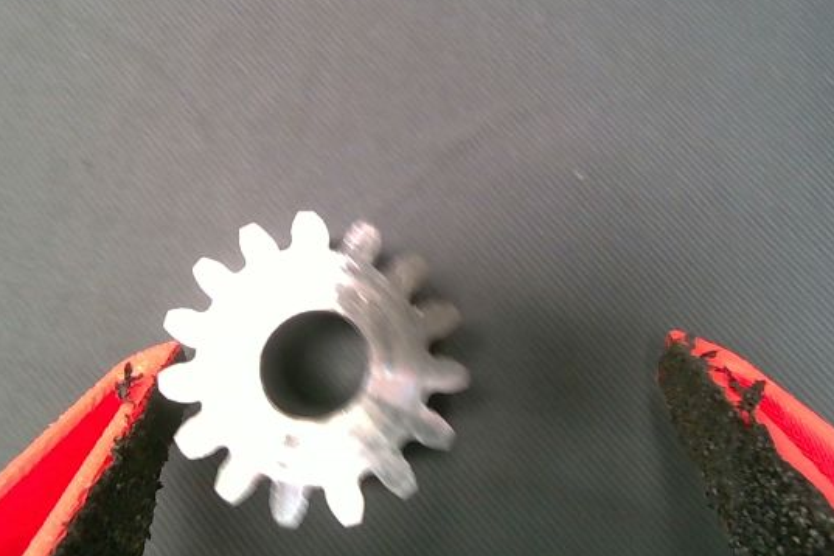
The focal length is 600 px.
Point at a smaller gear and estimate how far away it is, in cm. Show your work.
Position in the image: (235, 337)
Endpoints: (221, 498), (383, 269)
Apparent size = sqrt((383 - 221)**2 + (498 - 269)**2) = 281 px
Actual size ~ 3.6 cm
Distance = focal length * actual size / apparent size = 600 * 3.6 / 281 = 7.7 cm
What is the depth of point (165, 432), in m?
0.090
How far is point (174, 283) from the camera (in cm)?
10.5
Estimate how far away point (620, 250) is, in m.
0.106
